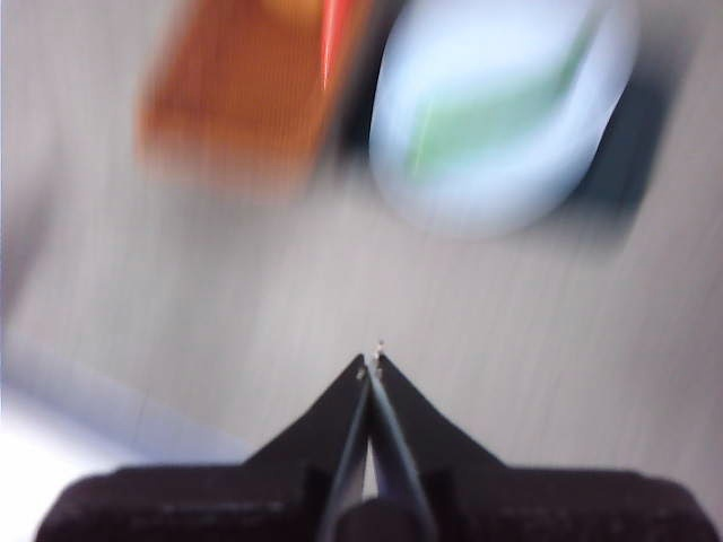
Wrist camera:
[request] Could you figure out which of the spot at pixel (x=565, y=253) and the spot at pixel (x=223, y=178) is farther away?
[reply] The spot at pixel (x=223, y=178).
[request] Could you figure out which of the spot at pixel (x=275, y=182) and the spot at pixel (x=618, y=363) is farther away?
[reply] The spot at pixel (x=275, y=182).
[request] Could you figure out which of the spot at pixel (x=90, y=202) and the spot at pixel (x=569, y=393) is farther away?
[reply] The spot at pixel (x=90, y=202).
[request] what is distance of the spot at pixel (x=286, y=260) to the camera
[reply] 18.5 in.
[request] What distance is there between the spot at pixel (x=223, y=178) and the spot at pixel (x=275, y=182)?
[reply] 2.3 in.
